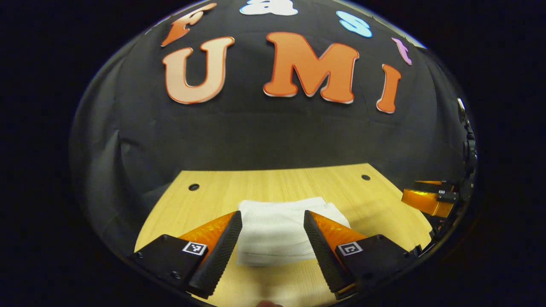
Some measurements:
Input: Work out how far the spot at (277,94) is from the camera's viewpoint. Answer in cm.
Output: The spot at (277,94) sits about 46.7 cm away.
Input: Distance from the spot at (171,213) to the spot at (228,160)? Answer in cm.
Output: My estimate is 39.9 cm.
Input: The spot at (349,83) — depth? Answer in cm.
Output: The camera is 42.9 cm from the spot at (349,83).
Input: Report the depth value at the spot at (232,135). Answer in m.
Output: About 0.574 m from the camera.
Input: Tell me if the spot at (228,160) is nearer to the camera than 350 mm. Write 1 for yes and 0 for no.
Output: 0
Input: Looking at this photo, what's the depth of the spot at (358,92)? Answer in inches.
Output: Its depth is about 18.7 in.
